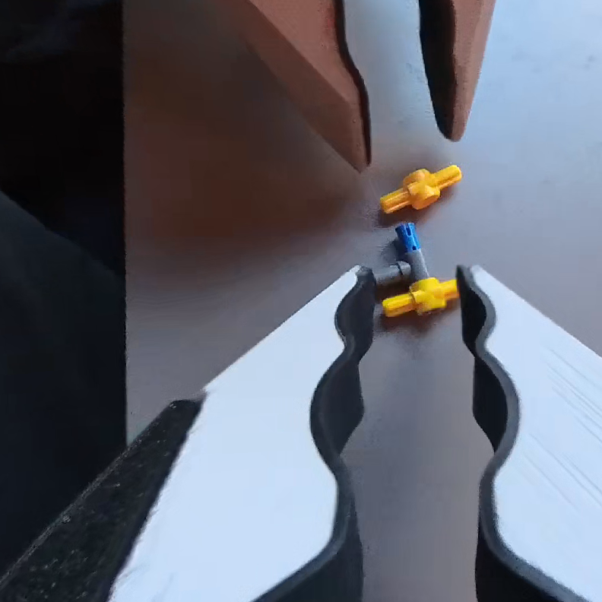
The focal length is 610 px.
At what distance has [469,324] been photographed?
0.127 m

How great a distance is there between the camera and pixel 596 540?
6.5 cm

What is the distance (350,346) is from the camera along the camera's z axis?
0.106 meters

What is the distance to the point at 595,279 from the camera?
0.513ft

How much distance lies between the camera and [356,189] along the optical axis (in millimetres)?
167

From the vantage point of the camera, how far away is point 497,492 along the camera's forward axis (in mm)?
74

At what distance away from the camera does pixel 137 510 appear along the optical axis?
0.263ft

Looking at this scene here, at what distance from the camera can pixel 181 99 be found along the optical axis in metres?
0.176
